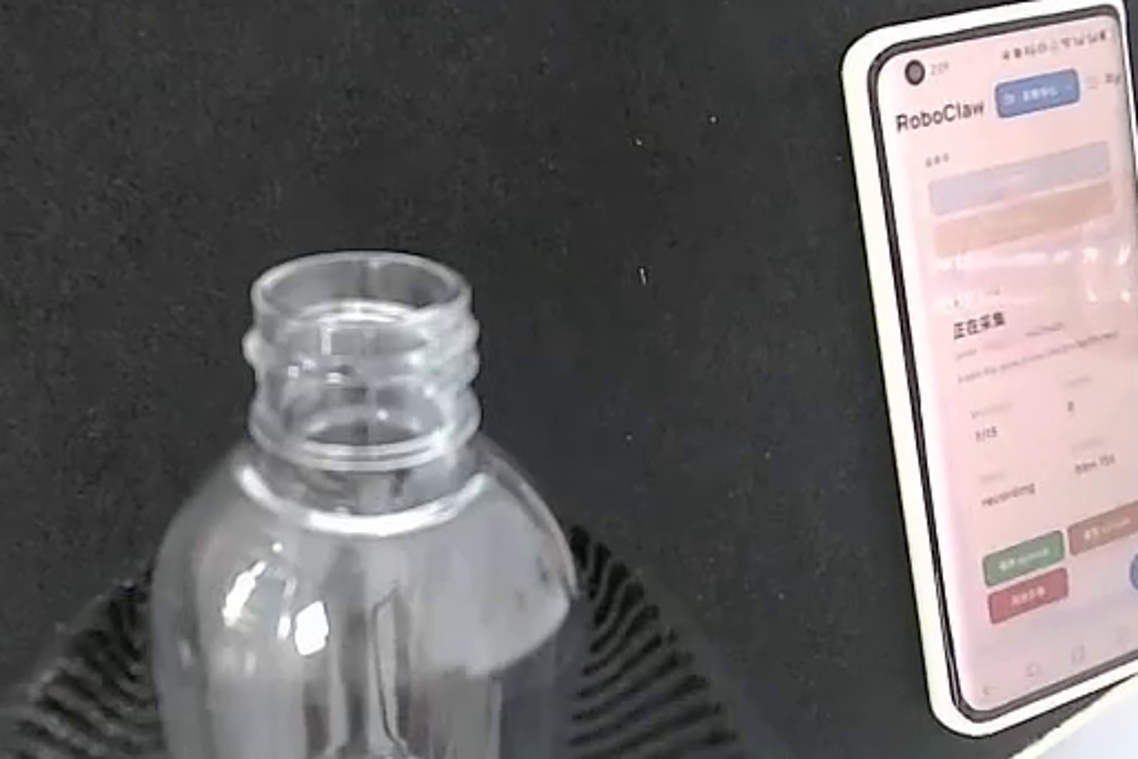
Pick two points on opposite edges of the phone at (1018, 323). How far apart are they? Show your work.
Actual size ≈ 16.5 cm
Edge pixels: (979, 9), (1066, 700)
Apparent size = sqrt((1066 - 979)^2 + (700 - 9)^2) = 696 px
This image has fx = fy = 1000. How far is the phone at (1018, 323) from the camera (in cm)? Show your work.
Distance = focal length * actual size / apparent size = 1000 * 16.5 / 696 = 23.7 cm
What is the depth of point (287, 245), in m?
0.189
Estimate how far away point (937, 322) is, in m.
0.226
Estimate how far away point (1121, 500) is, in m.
0.246
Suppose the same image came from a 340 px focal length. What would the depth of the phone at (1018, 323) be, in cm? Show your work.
Distance = focal length * actual size / apparent size = 340 * 16.5 / 696 = 8.1 cm
